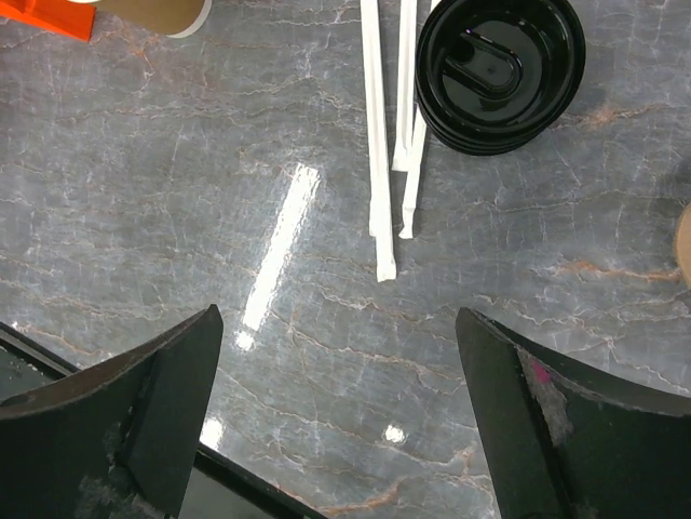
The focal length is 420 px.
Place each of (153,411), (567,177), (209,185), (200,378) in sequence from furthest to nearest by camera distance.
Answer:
(209,185) > (567,177) > (200,378) > (153,411)

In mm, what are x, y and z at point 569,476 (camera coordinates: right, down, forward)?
(42, 40, 77)

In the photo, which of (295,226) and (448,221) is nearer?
(448,221)

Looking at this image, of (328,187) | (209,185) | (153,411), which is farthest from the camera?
(209,185)

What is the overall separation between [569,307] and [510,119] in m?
0.138

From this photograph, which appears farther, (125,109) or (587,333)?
(125,109)

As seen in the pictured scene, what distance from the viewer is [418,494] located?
0.335 m

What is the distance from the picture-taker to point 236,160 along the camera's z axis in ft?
1.130

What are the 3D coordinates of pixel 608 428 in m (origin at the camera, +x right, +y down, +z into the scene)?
(0.042, 0.027, 0.066)

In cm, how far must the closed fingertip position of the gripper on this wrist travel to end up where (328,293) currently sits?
18.7

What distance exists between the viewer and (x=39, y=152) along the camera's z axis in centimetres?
39.3

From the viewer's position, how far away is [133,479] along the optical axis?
87 mm

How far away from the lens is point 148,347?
108 mm

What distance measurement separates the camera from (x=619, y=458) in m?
0.063

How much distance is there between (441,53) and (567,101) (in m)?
0.075

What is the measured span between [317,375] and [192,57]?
28.0 centimetres

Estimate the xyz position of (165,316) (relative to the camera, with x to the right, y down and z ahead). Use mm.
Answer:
(-159, 50, 376)

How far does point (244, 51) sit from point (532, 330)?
12.04 inches

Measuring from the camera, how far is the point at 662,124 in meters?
0.269

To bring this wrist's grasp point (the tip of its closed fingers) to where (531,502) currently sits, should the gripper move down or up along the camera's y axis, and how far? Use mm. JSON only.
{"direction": "down", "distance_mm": 33}

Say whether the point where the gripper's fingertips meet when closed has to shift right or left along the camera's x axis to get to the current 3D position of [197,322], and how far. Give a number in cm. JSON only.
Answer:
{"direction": "left", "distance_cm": 4.3}

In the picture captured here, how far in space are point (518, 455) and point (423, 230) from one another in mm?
225

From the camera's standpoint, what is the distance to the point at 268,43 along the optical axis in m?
0.328

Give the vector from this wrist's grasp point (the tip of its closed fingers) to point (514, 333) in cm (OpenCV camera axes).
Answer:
(4.9, -0.1, -3.3)

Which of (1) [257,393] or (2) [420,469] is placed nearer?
(2) [420,469]

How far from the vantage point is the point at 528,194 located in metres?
0.293

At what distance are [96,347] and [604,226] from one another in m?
0.441
